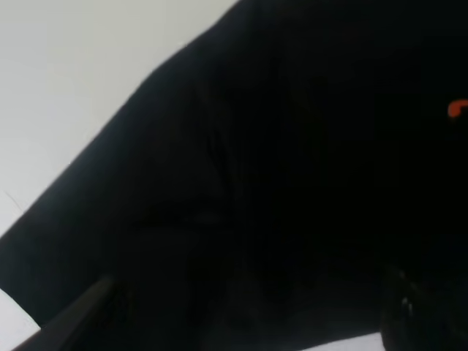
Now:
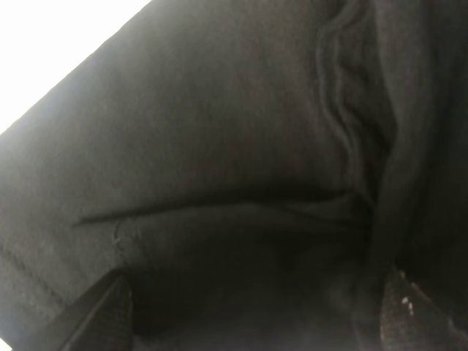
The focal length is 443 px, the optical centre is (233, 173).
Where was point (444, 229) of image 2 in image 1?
[285, 232]
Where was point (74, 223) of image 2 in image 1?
[72, 249]
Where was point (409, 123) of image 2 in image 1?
[250, 169]
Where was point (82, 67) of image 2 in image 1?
[76, 159]
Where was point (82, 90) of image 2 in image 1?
[76, 172]
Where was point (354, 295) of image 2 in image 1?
[240, 281]
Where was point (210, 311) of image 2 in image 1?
[154, 301]
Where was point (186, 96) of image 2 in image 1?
[131, 169]
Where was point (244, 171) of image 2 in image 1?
[167, 208]
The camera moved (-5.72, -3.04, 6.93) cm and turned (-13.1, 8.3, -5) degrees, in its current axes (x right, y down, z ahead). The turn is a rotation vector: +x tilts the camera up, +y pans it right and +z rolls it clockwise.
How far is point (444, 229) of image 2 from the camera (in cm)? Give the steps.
Match in image 1: (285, 232)
Lens distortion: small
Corrected for the turn = (285, 232) rotated by (13.1, -8.3, 5) degrees = (219, 132)
Disparity in x = 219 - 444 = -225 px
Pixels from centre = 219 - 233 = -14 px
Depth = (focal length * move right - pixels from centre * move ahead) / disparity = (443 * (-5.72) - (-14) * 6.93) / (-225) = (-2533.96 - (-97.02)) / (-225) = -2436.94 / (-225) = 10.8 cm
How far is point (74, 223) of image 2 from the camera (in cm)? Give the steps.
Match in image 1: (72, 249)
Lens distortion: small
Corrected for the turn = (72, 249) rotated by (13.1, -8.3, 5) degrees = (-5, 131)
Disparity in y = 131 - 223 = -92 px
Pixels from centre = 131 - 173 = -42 px
Depth = (focal length * move down - pixels from centre * move ahead) / disparity = (443 * (-3.04) - (-42) * 6.93) / (-92) = (-1346.72 - (-291.06)) / (-92) = -1055.66 / (-92) = 11.5 cm
